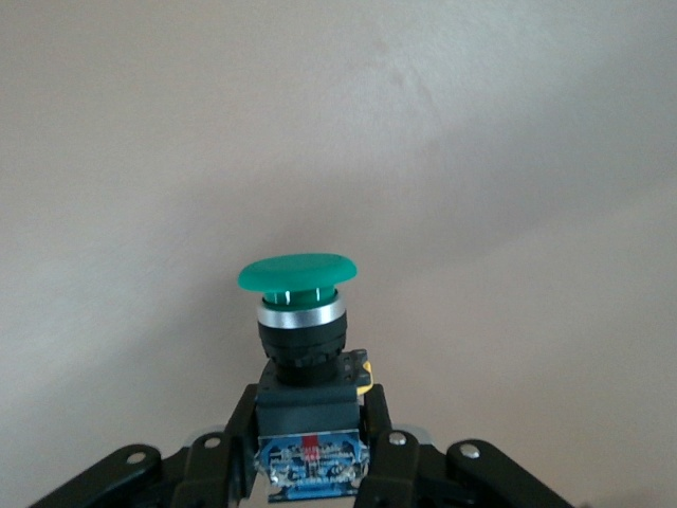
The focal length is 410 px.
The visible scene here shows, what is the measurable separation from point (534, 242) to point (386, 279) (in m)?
0.104

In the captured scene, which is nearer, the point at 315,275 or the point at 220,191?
the point at 315,275

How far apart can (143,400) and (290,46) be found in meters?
0.266

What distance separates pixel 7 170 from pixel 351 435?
276mm

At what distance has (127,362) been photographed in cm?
29.3

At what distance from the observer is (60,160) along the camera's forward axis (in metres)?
0.259

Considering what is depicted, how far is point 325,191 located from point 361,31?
0.098m

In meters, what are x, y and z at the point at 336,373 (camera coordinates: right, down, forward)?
(-0.001, 0.040, 0.139)

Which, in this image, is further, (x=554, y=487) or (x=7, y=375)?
(x=554, y=487)

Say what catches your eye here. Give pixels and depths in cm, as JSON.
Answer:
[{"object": "button", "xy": [303, 318], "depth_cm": 12.8}]

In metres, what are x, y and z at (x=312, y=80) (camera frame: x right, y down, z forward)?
(-0.018, -0.108, 0.251)

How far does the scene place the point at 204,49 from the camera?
245 mm

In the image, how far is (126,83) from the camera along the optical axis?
24.9 cm

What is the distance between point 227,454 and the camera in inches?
4.37

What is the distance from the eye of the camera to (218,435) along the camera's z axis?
0.389 feet

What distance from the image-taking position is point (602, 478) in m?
0.326

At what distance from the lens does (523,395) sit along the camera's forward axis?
12.07 inches

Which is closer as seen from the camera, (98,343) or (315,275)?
(315,275)
